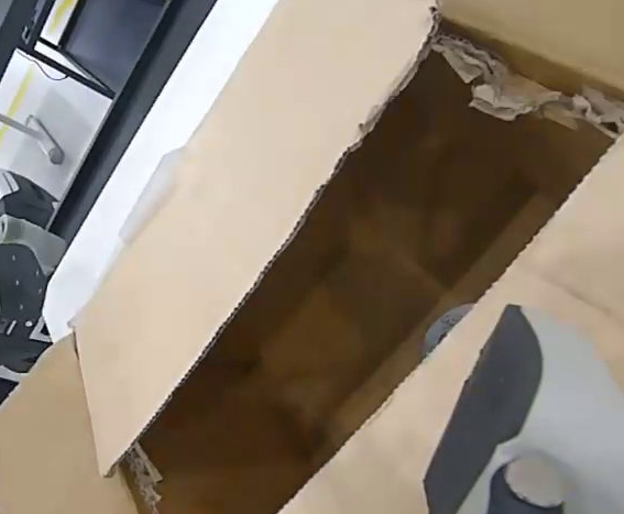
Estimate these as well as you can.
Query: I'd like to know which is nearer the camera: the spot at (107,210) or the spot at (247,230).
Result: spot at (247,230)
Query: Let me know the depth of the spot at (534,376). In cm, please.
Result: 8.6
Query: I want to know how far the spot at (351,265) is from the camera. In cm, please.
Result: 37.8
